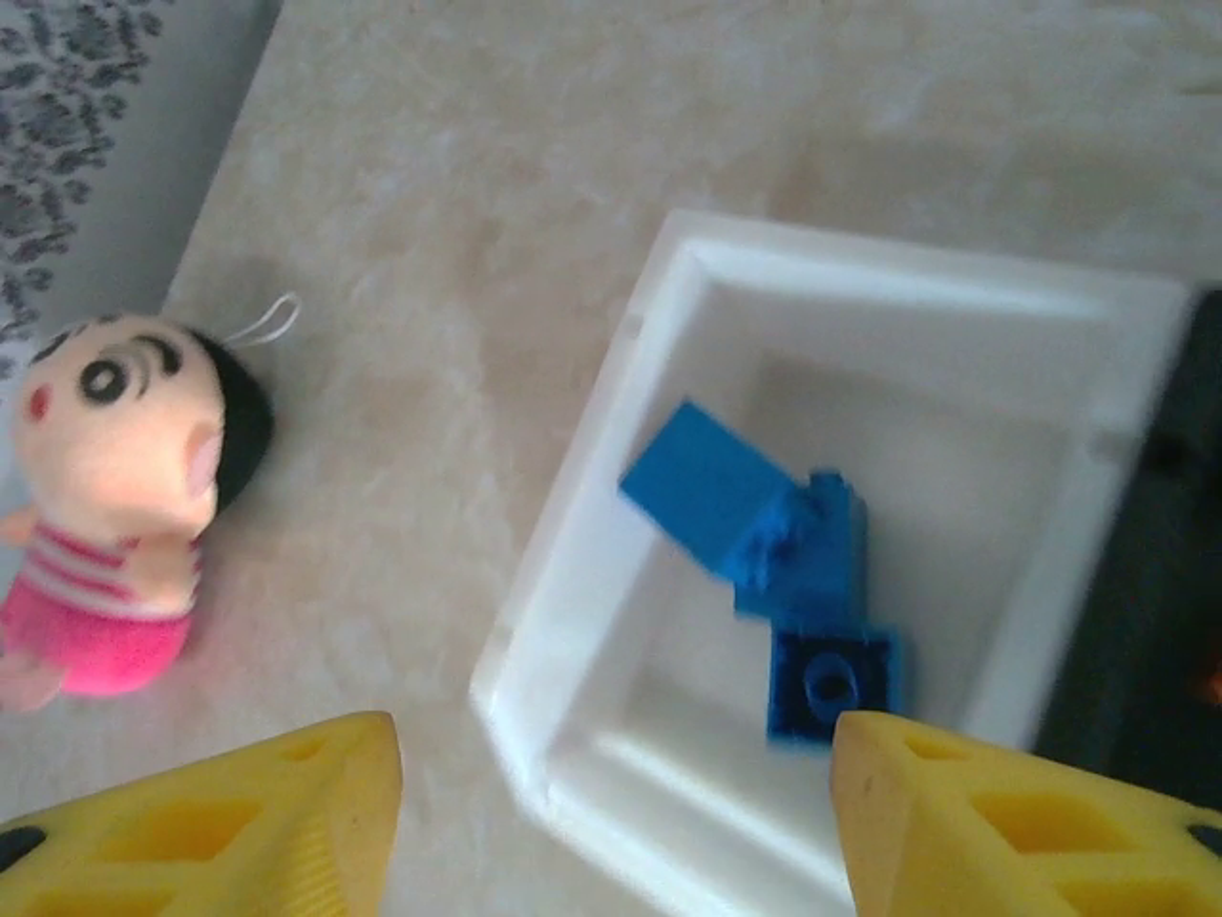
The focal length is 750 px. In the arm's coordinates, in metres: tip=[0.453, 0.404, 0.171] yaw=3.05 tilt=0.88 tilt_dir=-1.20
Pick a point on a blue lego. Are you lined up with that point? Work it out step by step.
Blue lego: at (829, 673)
Where the gripper would land if it went straight down: (827, 728)
Gap right in the image ≈ 0.002 m
Gap up in the image ≈ 0.014 m
Image right, in the arm's axes = (cos(yaw), sin(yaw)) = (cos(3.05), sin(3.05)) = (-0.996, 0.091)
Image up, in the arm's axes = (-sin(yaw), cos(yaw)) = (-0.091, -0.996)
Move = gap right × image right + gap up × image up = 0.002 × (-0.996, 0.091) + 0.014 × (-0.091, -0.996) = (-0.003, -0.014) m
New position = tip + move = (0.453, 0.404) + (-0.003, -0.014) = (0.450, 0.390) m
Length of the move = √((-0.003)² + (-0.014)²) = 0.014 m
Lined up (within 0.02 m)? 0.014 < 0.02, so yes
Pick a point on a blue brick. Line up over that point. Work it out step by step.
Blue brick: at (701, 482)
Where the gripper would land if it went straight down: (827, 728)
Gap right in the image ≈ -0.022 m
Gap up in the image ≈ 0.061 m
Image right, in the arm's axes = (cos(yaw), sin(yaw)) = (cos(3.05), sin(3.05)) = (-0.996, 0.091)
Image up, in the arm's axes = (-sin(yaw), cos(yaw)) = (-0.091, -0.996)
Move = gap right × image right + gap up × image up = -0.022 × (-0.996, 0.091) + 0.061 × (-0.091, -0.996) = (0.016, -0.063) m
New position = tip + move = (0.453, 0.404) + (0.016, -0.063) = (0.469, 0.341) m
Length of the move = √(0.016² + (-0.063)²) = 0.065 m
Already lined up (within 0.02 m)? 0.065 ≥ 0.02, so no
